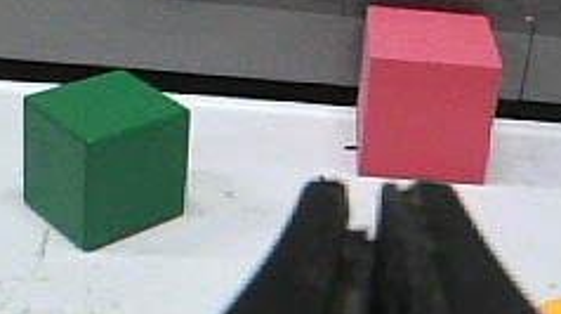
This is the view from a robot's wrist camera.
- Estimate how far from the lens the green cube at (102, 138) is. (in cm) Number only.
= 43.9
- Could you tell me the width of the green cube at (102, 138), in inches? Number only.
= 2.5
